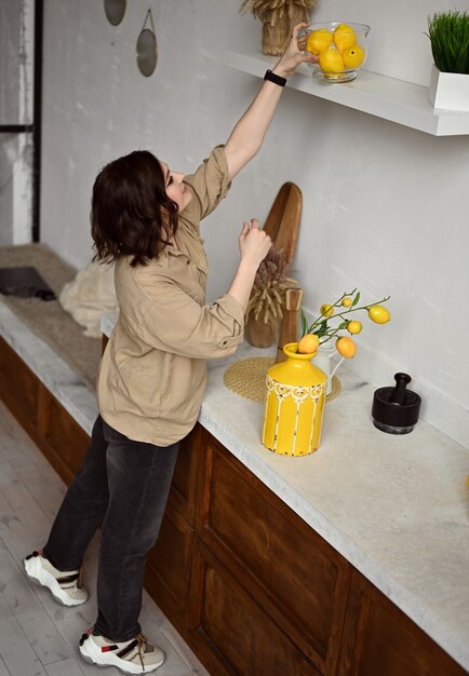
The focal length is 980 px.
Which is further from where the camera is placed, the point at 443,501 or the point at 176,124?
the point at 176,124

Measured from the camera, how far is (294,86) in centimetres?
226

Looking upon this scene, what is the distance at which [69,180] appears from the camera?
396 cm

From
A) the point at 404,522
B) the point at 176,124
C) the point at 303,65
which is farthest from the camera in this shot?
the point at 176,124

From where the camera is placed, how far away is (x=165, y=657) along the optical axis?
254 centimetres

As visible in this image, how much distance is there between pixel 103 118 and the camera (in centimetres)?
361

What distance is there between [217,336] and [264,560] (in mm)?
527

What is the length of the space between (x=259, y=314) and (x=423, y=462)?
673 millimetres

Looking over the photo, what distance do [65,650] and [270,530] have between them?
29.8 inches

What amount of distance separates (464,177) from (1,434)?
2.10m

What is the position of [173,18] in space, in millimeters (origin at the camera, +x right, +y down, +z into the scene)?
(-193, -1009, 3082)

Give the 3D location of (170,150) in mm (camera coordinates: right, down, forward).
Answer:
(-212, -619, 3223)

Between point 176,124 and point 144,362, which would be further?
point 176,124

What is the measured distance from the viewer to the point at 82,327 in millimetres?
3633

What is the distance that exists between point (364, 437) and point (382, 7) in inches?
39.0

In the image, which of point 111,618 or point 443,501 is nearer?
point 443,501

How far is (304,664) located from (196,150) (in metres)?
1.66

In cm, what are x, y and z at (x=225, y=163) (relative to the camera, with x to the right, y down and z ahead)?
(-2, -43, 239)

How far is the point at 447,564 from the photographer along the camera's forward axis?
1805 millimetres

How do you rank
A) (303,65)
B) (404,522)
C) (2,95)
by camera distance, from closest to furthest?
1. (404,522)
2. (303,65)
3. (2,95)

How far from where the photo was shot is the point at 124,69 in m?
3.42

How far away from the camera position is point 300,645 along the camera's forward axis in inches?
81.5

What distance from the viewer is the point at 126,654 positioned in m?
2.46
